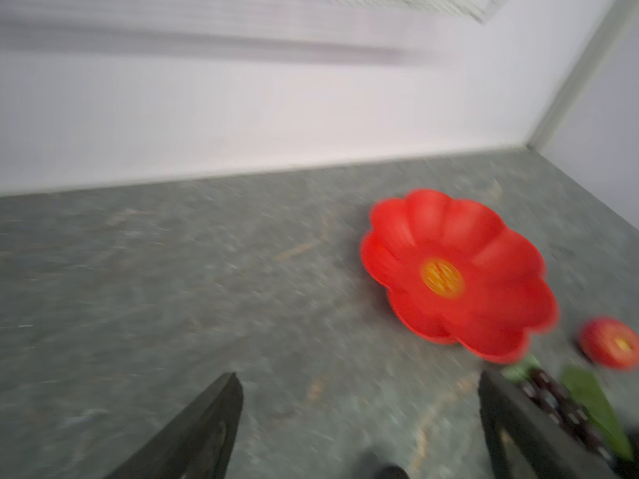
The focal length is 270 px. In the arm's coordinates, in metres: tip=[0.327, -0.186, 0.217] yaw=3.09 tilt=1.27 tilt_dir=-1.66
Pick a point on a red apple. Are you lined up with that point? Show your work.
Red apple: pixel (609, 341)
Where the gripper would land if lowered vertically: (317, 476)
Gap right in the image ≈ 0.327 m
Gap up in the image ≈ 0.110 m
Image right, in the arm's axes = (cos(yaw), sin(yaw)) = (cos(3.09), sin(3.09)) = (-0.999, 0.052)
Image up, in the arm's axes = (-sin(yaw), cos(yaw)) = (-0.052, -0.999)
Move = gap right × image right + gap up × image up = 0.327 × (-0.999, 0.052) + 0.110 × (-0.052, -0.999) = (-0.332, -0.093) m
Goal = tip + move = (0.327, -0.186) + (-0.332, -0.093) = (-0.005, -0.279) m
Distance to move = √((-0.332)² + (-0.093)²) = 0.345 m
Lined up (within 0.02 m)? 0.345 ≥ 0.02, so no
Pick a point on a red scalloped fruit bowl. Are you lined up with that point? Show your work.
Red scalloped fruit bowl: pixel (459, 272)
Where the gripper would land if lowered vertically: (317, 476)
Gap right in the image ≈ 0.193 m
Gap up in the image ≈ 0.221 m
Image right, in the arm's axes = (cos(yaw), sin(yaw)) = (cos(3.09), sin(3.09)) = (-0.999, 0.052)
Image up, in the arm's axes = (-sin(yaw), cos(yaw)) = (-0.052, -0.999)
Move = gap right × image right + gap up × image up = 0.193 × (-0.999, 0.052) + 0.221 × (-0.052, -0.999) = (-0.204, -0.211) m
Goal = tip + move = (0.327, -0.186) + (-0.204, -0.211) = (0.123, -0.397) m
Distance to move = √((-0.204)² + (-0.211)²) = 0.293 m
Lined up (within 0.02 m)? 0.293 ≥ 0.02, so no
